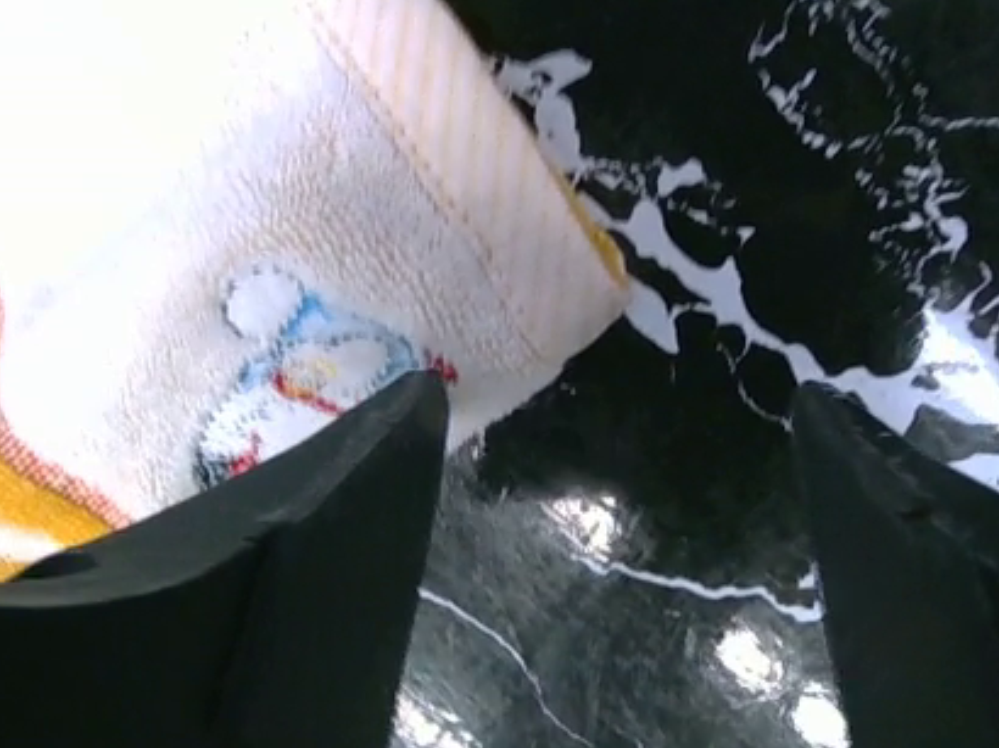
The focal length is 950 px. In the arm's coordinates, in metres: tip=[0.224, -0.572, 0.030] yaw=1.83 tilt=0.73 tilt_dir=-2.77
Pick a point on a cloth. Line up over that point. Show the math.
Cloth: at (193, 174)
Going straight down, the gripper lands at: (629, 381)
Gap right in the image ≈ -0.064 m
Gap up in the image ≈ 0.035 m
Image right, in the arm's axes = (cos(yaw), sin(yaw)) = (cos(1.83), sin(1.83)) = (-0.256, 0.967)
Image up, in the arm's axes = (-sin(yaw), cos(yaw)) = (-0.967, -0.256)
Move = gap right × image right + gap up × image up = -0.064 × (-0.256, 0.967) + 0.035 × (-0.967, -0.256) = (-0.017, -0.071) m
New position = tip + move = (0.224, -0.572) + (-0.017, -0.071) = (0.207, -0.643) m
Distance to move = √((-0.017)² + (-0.071)²) = 0.073 m
Lined up before the move (within 0.02 m)? 0.073 ≥ 0.02, so no
